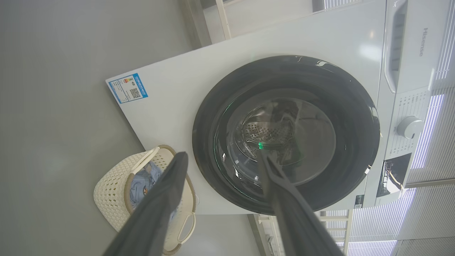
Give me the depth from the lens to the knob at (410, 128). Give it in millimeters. ~406 millimeters
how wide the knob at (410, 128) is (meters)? ~0.053 meters
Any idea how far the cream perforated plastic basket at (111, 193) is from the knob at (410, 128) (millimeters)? ~730 millimeters
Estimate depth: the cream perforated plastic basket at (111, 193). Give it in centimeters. ~40.1 centimeters
